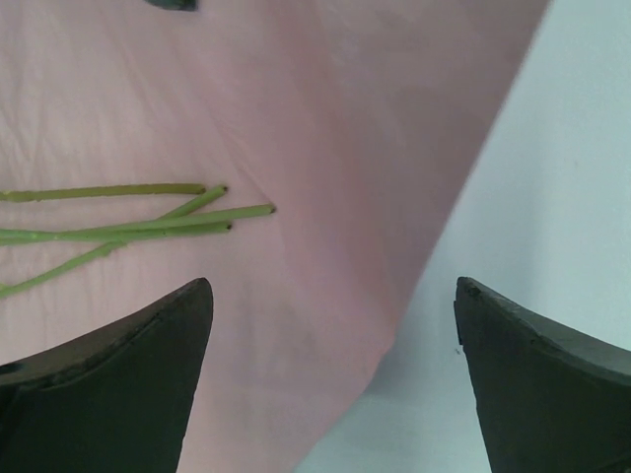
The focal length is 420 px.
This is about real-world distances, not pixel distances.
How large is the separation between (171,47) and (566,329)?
0.745 feet

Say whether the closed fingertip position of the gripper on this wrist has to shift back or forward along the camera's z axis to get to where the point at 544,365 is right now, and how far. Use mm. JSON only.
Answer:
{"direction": "back", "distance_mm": 64}

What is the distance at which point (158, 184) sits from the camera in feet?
0.806

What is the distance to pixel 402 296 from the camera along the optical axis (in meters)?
0.185

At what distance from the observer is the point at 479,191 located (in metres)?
0.164

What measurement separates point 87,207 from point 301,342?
171 mm

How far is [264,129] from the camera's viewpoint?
209mm

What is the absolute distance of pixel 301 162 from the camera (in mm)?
201

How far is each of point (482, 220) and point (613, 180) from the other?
46mm

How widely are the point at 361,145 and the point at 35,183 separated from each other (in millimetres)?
246

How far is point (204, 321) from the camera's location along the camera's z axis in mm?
144

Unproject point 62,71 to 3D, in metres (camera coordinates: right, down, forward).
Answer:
(-0.160, -0.105, 0.275)

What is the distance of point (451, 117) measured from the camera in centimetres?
16.5

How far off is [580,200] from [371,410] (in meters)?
0.130

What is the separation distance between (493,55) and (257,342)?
0.569 feet

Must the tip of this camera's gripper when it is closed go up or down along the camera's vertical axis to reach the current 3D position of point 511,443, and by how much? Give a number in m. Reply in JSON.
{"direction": "down", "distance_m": 0.033}

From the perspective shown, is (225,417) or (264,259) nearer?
(264,259)

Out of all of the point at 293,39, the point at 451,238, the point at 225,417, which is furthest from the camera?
the point at 225,417

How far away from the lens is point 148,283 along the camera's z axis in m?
0.261

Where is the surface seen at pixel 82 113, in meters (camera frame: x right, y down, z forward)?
(-0.146, -0.077, 0.271)

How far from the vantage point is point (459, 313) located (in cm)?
14.6

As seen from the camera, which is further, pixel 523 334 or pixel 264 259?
pixel 264 259

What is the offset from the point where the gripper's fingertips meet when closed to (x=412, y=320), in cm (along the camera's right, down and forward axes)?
(3.7, 1.9, 3.5)

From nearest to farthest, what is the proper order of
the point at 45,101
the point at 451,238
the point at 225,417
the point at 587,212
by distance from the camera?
the point at 587,212, the point at 451,238, the point at 225,417, the point at 45,101

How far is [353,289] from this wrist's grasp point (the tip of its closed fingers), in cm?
4.9

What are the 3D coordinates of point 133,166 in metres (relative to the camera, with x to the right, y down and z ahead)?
(-0.107, -0.041, 0.254)
